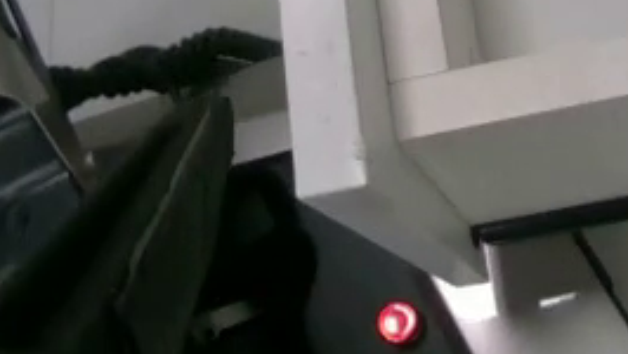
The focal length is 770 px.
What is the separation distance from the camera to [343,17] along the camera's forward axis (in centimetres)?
21.4

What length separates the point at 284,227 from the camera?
582 mm

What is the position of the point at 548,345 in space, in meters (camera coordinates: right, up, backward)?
(0.146, -0.105, -0.467)

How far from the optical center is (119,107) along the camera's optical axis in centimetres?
61.6

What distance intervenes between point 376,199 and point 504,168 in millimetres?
76

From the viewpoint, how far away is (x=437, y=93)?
236 millimetres

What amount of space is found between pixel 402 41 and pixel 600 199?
0.510 ft

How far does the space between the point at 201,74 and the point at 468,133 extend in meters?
0.410

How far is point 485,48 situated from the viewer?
0.357 meters

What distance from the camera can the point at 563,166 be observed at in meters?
0.282

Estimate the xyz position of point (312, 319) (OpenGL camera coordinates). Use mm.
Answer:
(2, -97, -545)

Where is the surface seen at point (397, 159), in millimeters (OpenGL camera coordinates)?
(26, 6, -238)

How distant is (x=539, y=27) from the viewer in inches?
13.55

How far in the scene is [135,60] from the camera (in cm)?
62.1

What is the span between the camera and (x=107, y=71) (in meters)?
0.607

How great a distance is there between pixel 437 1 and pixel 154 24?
70.3 cm
